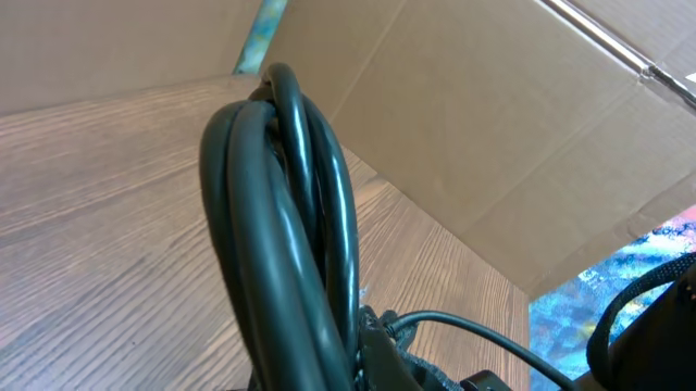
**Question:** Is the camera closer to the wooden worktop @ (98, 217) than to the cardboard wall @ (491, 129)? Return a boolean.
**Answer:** True

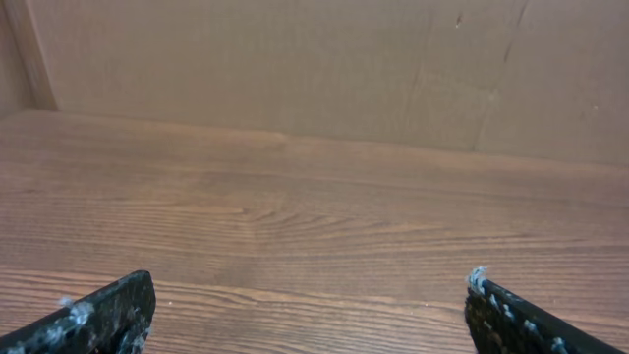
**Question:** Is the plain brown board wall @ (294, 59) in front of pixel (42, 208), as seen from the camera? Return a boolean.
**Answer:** False

